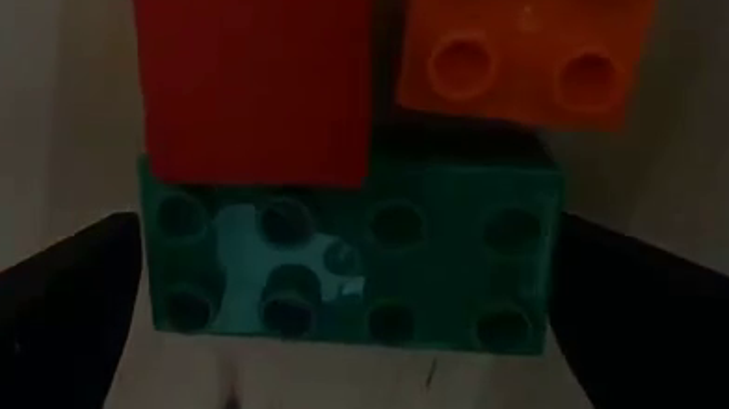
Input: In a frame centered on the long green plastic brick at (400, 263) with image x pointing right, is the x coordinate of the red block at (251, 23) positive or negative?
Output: Negative
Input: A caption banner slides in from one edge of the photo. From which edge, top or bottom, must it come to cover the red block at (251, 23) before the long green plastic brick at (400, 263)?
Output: Top
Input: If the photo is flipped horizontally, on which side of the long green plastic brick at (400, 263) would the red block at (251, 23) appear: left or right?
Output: Right
